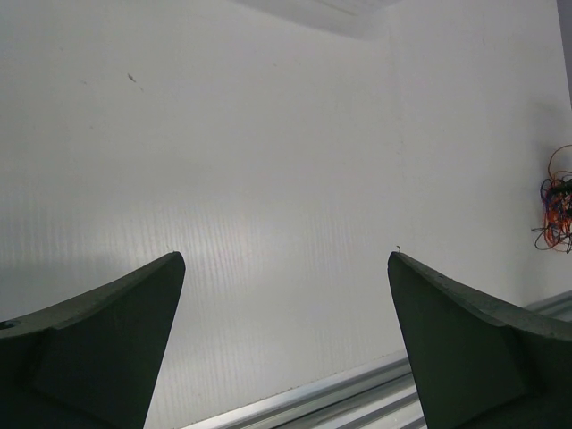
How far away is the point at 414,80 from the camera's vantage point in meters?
0.439

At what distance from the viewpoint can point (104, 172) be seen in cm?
26.2

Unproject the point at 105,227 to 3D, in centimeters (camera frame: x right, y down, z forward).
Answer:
(-12.7, 0.2, 26.0)

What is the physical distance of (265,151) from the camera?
12.86 inches

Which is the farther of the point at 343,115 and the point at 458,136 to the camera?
the point at 458,136

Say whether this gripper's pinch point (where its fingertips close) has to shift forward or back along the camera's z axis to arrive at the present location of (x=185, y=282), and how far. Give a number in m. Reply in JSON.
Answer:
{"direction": "forward", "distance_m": 0.135}

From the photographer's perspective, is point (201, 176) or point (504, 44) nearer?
point (201, 176)

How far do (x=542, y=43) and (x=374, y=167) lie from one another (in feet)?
1.756

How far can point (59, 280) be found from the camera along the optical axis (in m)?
0.246

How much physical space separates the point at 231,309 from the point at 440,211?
0.291 meters

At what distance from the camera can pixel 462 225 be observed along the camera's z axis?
45.2cm

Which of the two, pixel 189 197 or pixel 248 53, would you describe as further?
pixel 248 53

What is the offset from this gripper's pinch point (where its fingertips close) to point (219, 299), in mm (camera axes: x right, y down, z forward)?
(-47, 46, 147)

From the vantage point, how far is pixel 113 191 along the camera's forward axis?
26.4 centimetres

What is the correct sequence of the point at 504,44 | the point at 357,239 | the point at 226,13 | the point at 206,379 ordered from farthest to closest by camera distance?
the point at 504,44 → the point at 357,239 → the point at 226,13 → the point at 206,379

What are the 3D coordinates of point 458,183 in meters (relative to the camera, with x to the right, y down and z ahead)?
(0.243, -0.055, 0.459)

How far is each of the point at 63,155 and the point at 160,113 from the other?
0.079 metres

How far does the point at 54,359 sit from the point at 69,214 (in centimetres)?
20.9

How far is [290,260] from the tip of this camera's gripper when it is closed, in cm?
18.2

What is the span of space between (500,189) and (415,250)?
21.8 cm

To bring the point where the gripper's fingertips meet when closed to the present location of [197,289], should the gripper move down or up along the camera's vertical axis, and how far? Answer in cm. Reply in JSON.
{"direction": "down", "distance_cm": 3.6}

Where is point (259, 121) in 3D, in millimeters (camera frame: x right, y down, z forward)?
(-16, -95, 326)

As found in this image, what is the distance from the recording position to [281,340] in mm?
321

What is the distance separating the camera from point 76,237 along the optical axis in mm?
252

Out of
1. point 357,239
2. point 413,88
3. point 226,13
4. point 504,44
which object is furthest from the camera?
point 504,44

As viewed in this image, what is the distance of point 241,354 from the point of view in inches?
11.93

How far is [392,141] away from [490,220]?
20.5cm
